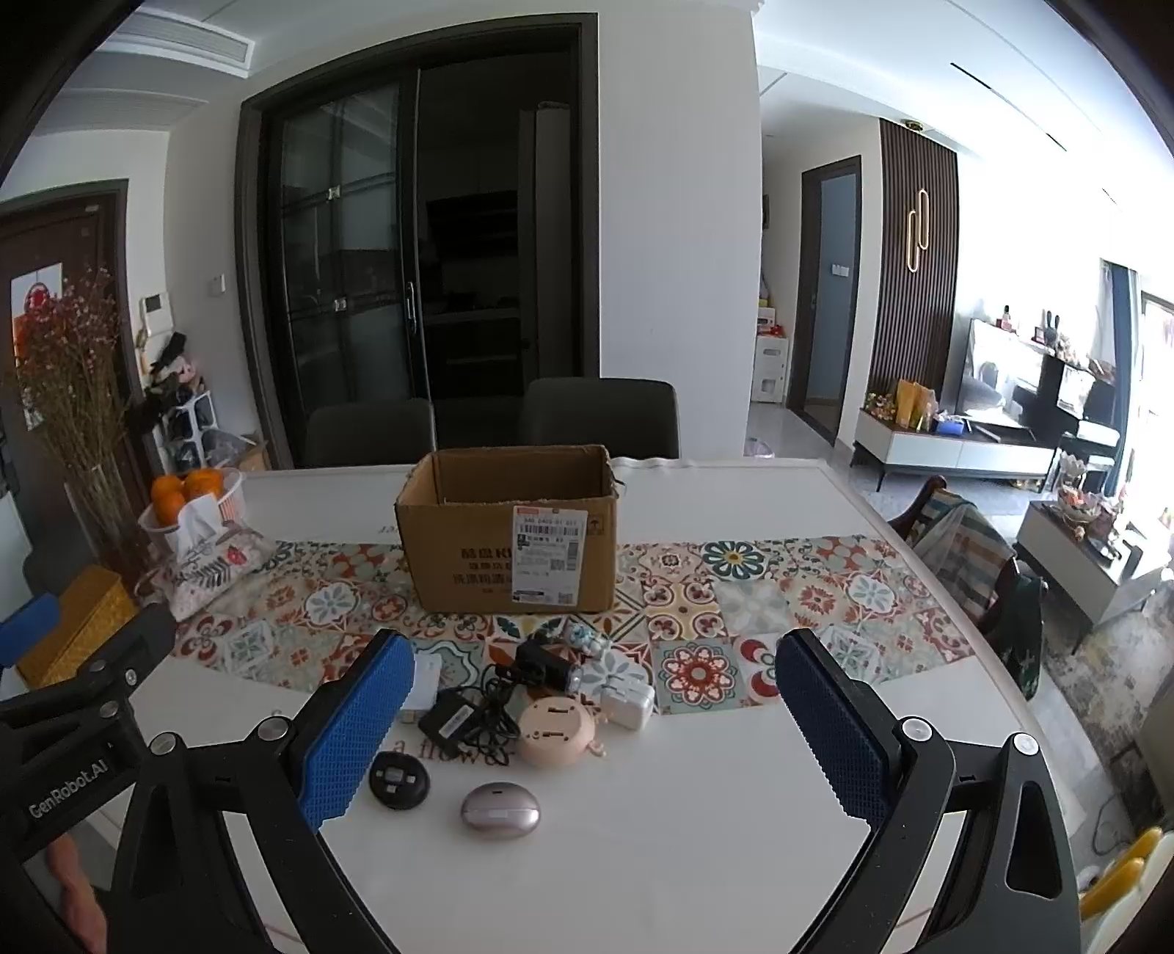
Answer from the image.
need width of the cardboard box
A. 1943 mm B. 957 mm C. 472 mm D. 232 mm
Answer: D
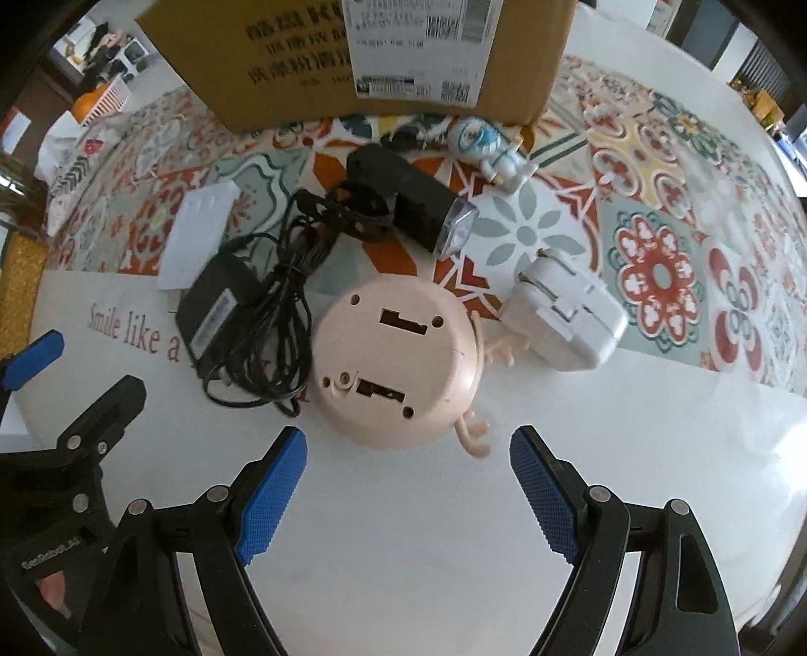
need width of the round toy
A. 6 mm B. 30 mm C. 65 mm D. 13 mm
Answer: C
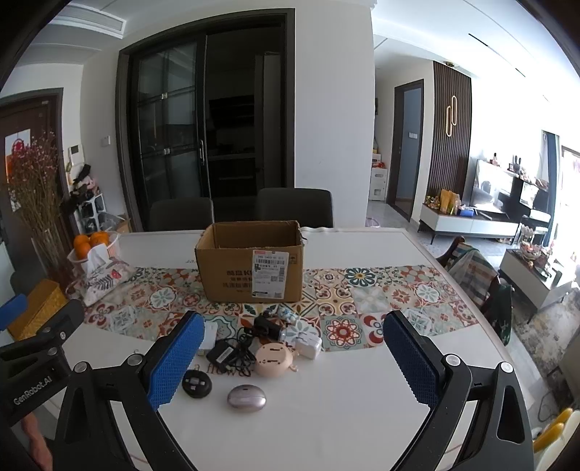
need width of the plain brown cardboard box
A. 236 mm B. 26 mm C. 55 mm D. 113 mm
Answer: A
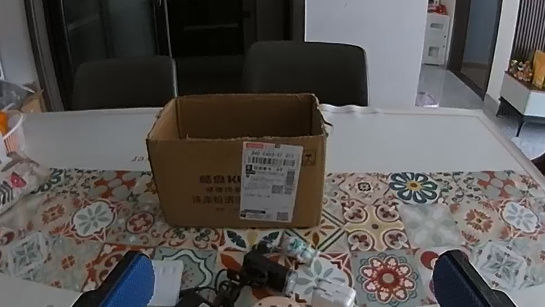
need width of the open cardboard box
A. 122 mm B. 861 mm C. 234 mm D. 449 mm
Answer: C
